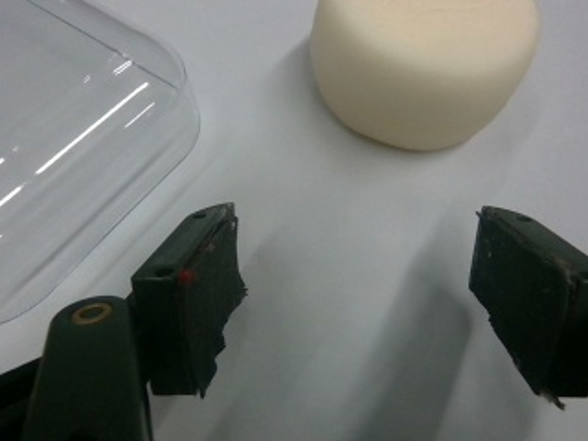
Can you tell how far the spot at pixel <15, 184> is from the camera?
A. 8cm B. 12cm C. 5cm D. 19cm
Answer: B
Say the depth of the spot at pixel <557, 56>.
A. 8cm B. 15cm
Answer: B
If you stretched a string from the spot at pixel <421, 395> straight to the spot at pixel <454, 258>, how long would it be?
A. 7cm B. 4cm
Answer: B
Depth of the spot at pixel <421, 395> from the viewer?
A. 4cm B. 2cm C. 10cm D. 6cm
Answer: C
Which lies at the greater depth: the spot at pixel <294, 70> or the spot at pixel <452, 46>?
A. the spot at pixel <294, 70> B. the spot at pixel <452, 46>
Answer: A
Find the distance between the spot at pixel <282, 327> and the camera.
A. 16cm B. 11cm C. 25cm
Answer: B
